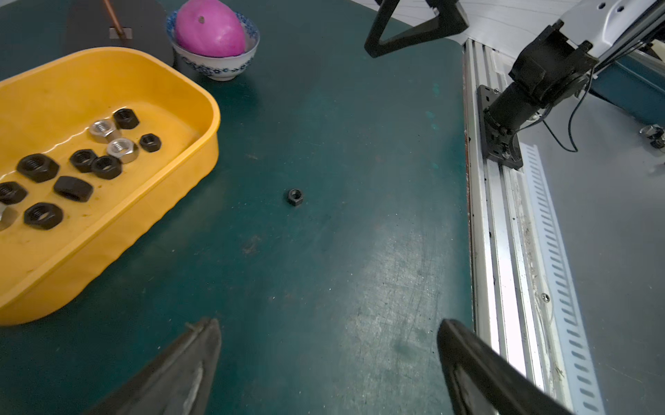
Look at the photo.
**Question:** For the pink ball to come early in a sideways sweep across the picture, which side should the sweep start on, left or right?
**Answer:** Left.

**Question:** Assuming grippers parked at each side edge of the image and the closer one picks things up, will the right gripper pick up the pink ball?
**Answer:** No.

